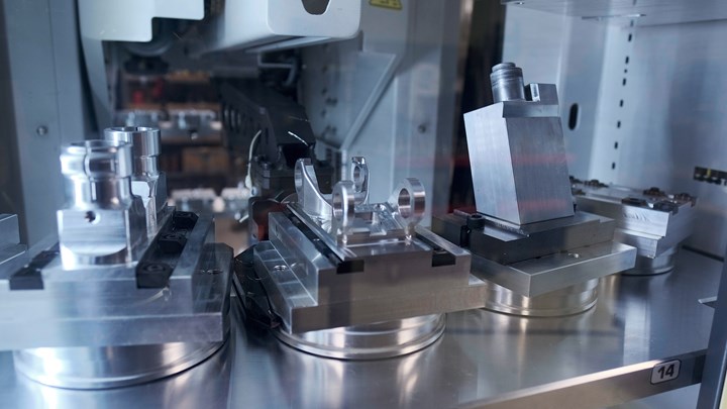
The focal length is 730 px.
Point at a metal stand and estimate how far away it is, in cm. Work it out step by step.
Pixel: (370, 338)
Opposite edges: (279, 338), (442, 332)
Size in pixels = √((442 - 279)² + (338 - 332)²) = 163 px
Actual size ≈ 15.2 cm
Depth = focal length · actual size / size in pixels = 730 · 15.2 / 163 = 68.1 cm
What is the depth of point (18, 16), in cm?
93.3
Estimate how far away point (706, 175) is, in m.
1.04
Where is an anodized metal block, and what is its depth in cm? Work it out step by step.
Pixel: (520, 159)
Opposite edges: (513, 101), (526, 223)
Size in pixels = √((526 - 513)² + (223 - 101)²) = 123 px
Actual size ≈ 13.0 cm
Depth = focal length · actual size / size in pixels = 730 · 13.0 / 123 = 77.2 cm
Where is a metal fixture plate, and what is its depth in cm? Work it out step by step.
Pixel: (557, 268)
Opposite edges: (475, 274), (634, 258)
Size in pixels = √((634 - 475)² + (274 - 258)²) = 160 px
Actual size ≈ 16.4 cm
Depth = focal length · actual size / size in pixels = 730 · 16.4 / 160 = 74.8 cm
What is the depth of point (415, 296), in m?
0.65
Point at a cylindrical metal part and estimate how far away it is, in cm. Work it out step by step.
Pixel: (97, 174)
Opposite edges: (61, 168), (130, 180)
Size in pixels = √((130 - 61)² + (180 - 168)²) = 70 px
Actual size ≈ 5.7 cm
Depth = focal length · actual size / size in pixels = 730 · 5.7 / 70 = 59.4 cm
